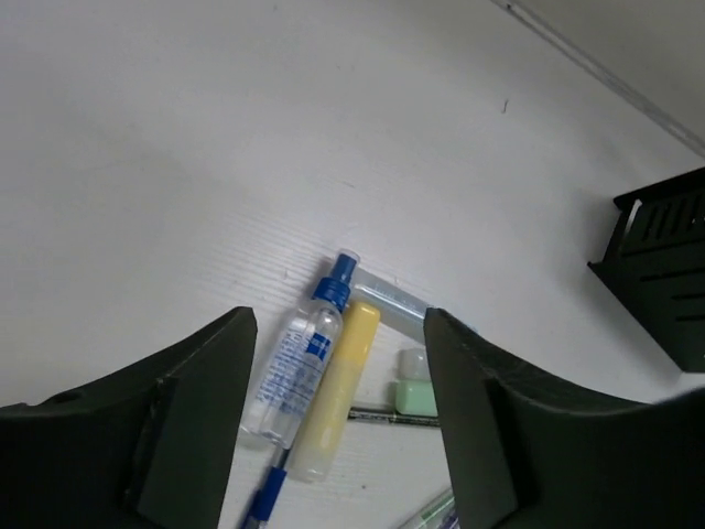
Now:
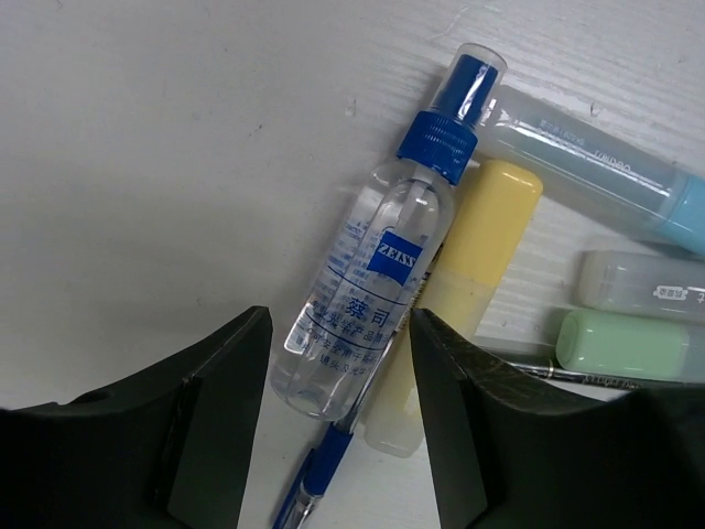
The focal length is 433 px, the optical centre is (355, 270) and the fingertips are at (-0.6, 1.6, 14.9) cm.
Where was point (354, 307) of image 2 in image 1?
[298, 372]
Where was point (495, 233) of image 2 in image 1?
[361, 337]
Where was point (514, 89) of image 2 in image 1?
[363, 270]
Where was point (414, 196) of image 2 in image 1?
[323, 317]
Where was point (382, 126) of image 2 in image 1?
[300, 284]
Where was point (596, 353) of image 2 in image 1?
[415, 403]
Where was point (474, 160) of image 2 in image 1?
[345, 302]
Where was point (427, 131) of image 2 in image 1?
[328, 286]
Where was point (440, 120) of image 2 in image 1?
[333, 281]
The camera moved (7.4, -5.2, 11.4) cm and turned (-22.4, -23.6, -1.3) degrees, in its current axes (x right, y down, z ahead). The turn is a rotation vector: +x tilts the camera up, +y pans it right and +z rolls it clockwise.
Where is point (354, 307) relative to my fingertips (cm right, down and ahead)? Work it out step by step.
Same point in image 1: (298, 372)
Lens distortion: small
With the camera's turn undone = (298, 372) rotated by (22.4, 23.6, 1.3) degrees = (482, 199)
Shift in x = 482 - 354 = 128 px
Pixels from centre = 482 - 355 = 127 px
Depth = (focal length · move right - pixels from centre · move ahead) / shift = (433 · 7.4 - 127 · 11.4) / 128 = (3204.2 - 1447.8) / 128 = 1756.4 / 128 = 13.7 cm
Right of the camera = (x - centre x) · depth / focal length = (354 - 355) · 13.7 / 433 = 0.0 cm
Down from the camera = (y - centre y) · depth / focal length = (307 - 270) · 13.7 / 433 = 1.2 cm
Offset = (right, down, depth) - fingertips = (0.0, 1.2, 13.7) - (-0.6, 1.6, 14.9) = (0.6, -0.4, -1.2) cm
Would closing now pinch that exact spot? maybe
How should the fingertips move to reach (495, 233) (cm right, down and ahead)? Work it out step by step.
Same point in image 1: (361, 337)
Lens distortion: small
With the camera's turn undone = (361, 337) rotated by (22.4, 23.6, 1.3) degrees = (556, 163)
Shift in y = 163 - 233 = -70 px
Pixels from centre = 163 - 270 = -107 px
Depth = (focal length · move down - pixels from centre · move ahead) / shift = (433 · (-5.2) - (-107) · 11.4) / (-70) = (-2251.6 - (-1219.8)) / (-70) = -1031.8 / (-70) = 14.7 cm
Right of the camera = (x - centre x) · depth / focal length = (495 - 355) · 14.7 / 433 = 4.8 cm
Down from the camera = (y - centre y) · depth / focal length = (233 - 270) · 14.7 / 433 = -1.3 cm
Offset = (right, down, depth) - fingertips = (4.8, -1.3, 14.7) - (-0.6, 1.6, 14.9) = (5.4, -2.9, -0.2) cm
Would closing now pinch that exact spot? no
